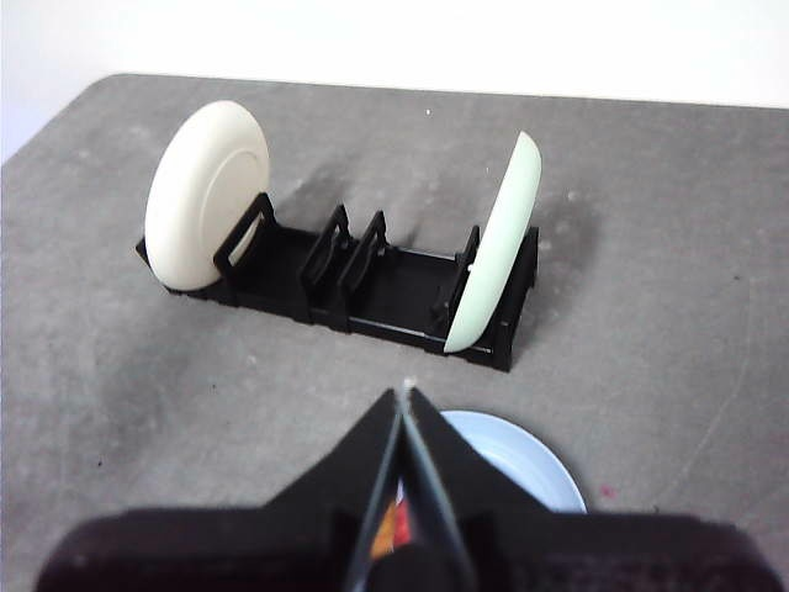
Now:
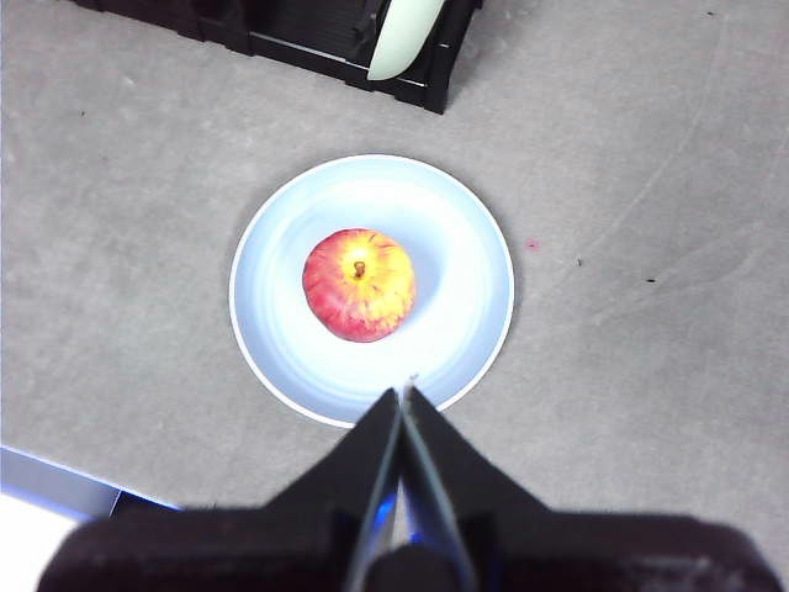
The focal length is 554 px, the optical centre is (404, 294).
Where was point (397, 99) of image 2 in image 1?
[469, 361]
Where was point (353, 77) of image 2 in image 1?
[431, 347]
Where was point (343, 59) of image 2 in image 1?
[423, 334]
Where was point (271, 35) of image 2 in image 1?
[365, 318]
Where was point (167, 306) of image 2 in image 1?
hidden
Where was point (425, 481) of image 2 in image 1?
on the gripper
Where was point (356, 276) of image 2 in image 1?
hidden
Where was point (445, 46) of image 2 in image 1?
[505, 324]
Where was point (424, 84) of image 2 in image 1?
[491, 349]
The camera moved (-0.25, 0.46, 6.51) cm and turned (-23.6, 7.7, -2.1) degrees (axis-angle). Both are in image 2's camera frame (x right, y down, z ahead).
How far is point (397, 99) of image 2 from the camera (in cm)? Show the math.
Same point in image 1: (469, 361)
Lens distortion: small
Without the rotation = (469, 361) rotated by (23.6, -7.7, 2.1) degrees = (396, 129)
Disparity in y = 129 − 99 = 30 px
Pixels from centre = 129 − 294 = -165 px
Depth = (focal length × move down − pixels from centre × move ahead) / disparity = (554 × 0.46 − (-165) × 6.51) / 30 = (254.84 − (-1074.15)) / 30 = 1328.99 / 30 = 44.3 cm
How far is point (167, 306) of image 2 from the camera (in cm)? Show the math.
Same point in image 1: hidden, so can't triangulate
Depth by eye ≈ 41.0 cm
